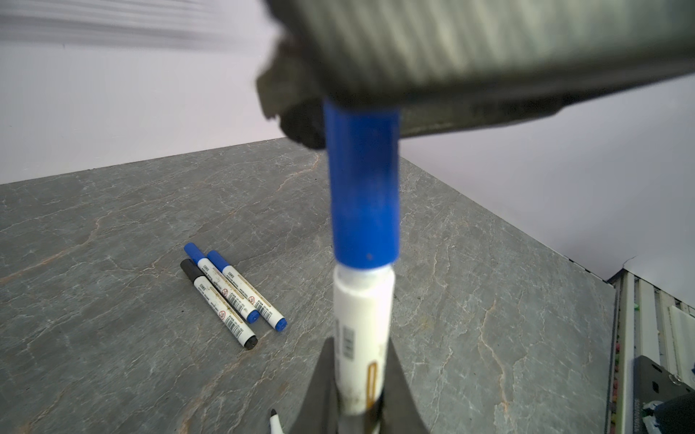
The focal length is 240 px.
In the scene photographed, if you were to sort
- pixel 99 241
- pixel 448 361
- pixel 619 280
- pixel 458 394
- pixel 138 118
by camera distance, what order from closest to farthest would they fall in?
pixel 458 394 → pixel 448 361 → pixel 99 241 → pixel 138 118 → pixel 619 280

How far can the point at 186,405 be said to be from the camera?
21.1cm

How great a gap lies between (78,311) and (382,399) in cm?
34.2

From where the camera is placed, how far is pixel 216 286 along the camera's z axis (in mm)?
287

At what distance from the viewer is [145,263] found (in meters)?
0.30

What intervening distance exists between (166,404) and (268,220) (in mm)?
235

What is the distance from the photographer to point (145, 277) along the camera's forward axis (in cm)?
28.7

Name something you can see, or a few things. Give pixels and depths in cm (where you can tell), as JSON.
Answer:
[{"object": "white pen", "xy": [362, 312]}, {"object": "blue cap", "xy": [362, 188]}, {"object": "table", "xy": [113, 225], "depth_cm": 33.2}]

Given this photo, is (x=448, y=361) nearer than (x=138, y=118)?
Yes

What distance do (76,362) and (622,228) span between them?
80.4 cm

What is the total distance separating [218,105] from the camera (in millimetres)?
501

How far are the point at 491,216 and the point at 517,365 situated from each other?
0.31 meters

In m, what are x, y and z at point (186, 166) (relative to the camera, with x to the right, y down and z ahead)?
(-0.311, -0.082, 0.458)

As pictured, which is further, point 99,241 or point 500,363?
point 99,241

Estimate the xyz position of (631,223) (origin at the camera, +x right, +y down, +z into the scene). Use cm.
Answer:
(52.0, 1.7, 45.4)

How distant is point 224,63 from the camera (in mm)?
479

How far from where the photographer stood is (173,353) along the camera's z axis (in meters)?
0.24

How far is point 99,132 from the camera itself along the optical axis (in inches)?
15.75
